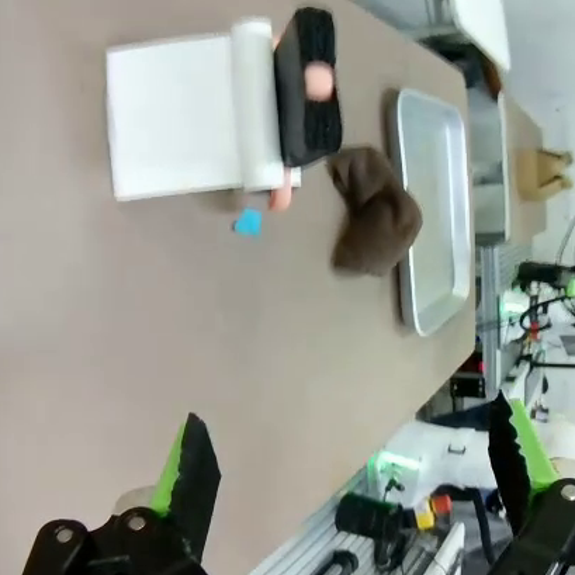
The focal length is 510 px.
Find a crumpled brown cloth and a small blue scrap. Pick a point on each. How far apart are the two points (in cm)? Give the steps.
Crumpled brown cloth: at (373, 215), depth: about 56.1 cm
Small blue scrap: at (248, 222), depth: about 42.1 cm
Offset in the image plane: about 11.8 cm
Depth offset = 56.1 - 42.1 = 14.0 cm
Distance = sqrt(offset in the image plane^2 + depth offset^2) = sqrt(11.8^2 + 14.0^2) = 18.3 cm
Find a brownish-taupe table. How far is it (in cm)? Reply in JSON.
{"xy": [6, 321], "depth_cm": 24.0}
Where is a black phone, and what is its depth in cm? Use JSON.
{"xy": [305, 85], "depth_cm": 24.7}
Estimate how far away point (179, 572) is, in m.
0.081
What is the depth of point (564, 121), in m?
3.669
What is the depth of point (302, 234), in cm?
49.7
